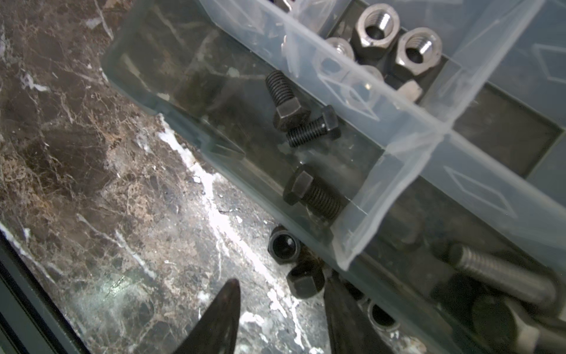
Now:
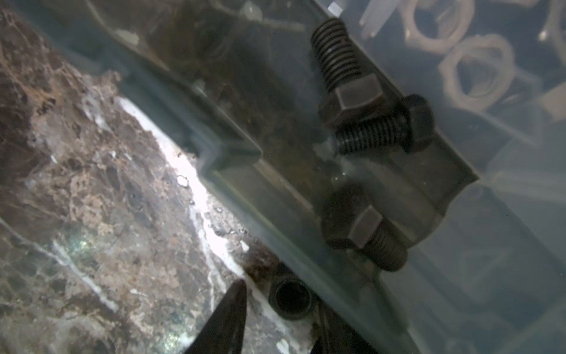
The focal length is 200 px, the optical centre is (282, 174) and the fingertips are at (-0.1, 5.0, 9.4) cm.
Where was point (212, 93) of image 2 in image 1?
[213, 122]
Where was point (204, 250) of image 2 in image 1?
[213, 226]
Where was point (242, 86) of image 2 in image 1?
[230, 115]
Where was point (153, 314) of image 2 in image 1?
[180, 278]
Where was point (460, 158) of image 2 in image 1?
[374, 142]
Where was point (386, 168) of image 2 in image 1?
[325, 154]
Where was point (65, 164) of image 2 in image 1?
[125, 177]
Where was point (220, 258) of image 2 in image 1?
[223, 230]
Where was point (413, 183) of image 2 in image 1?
[345, 161]
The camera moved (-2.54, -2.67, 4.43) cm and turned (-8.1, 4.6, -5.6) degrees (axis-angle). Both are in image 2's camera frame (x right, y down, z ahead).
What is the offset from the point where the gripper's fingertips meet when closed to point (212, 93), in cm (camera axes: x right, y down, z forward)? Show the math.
In image 1: (213, 122)
Lens distortion: small, but non-square pixels can throw off triangulation
Estimated depth ≈ 8.9 cm
Right of the camera ≈ -3.1 cm
Down from the camera ≈ -3.4 cm
From the fingertips = (right, down, depth) - fingertips = (-3.1, -3.4, 8.9) - (-0.1, 5.0, 9.4) = (-3.0, -8.4, -0.5) cm
Would the fingertips close on that exact spot? no
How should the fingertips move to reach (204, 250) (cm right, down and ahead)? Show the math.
In image 1: (213, 226)
Lens distortion: small
Corrected for the turn = (213, 226) rotated by (8.1, -4.6, 5.6) degrees = (193, 190)
Disparity in y = 190 - 250 = -60 px
Pixels from centre = 190 - 174 = 16 px
Depth = (focal length * move down - pixels from centre * move ahead) / disparity = (200 * (-2.67) - 16 * 4.43) / (-60) = (-534 - 70.88) / (-60) = -604.88 / (-60) = 10.1 cm
Right of the camera ≈ -4.0 cm
Down from the camera ≈ 3.6 cm
From the fingertips = (right, down, depth) - fingertips = (-4.0, 3.6, 10.1) - (-0.1, 5.0, 9.4) = (-3.9, -1.4, 0.7) cm
Would the fingertips close on that exact spot? maybe
